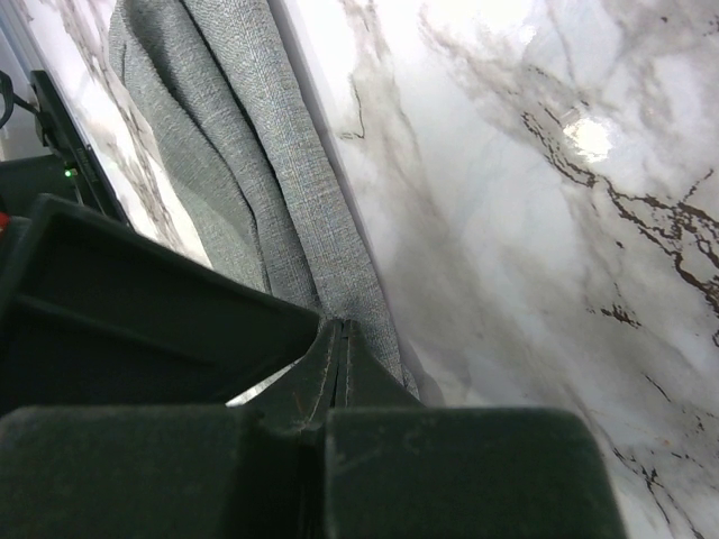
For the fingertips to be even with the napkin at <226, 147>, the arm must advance 2.2 inches.
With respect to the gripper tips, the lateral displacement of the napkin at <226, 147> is 1.7 inches left.
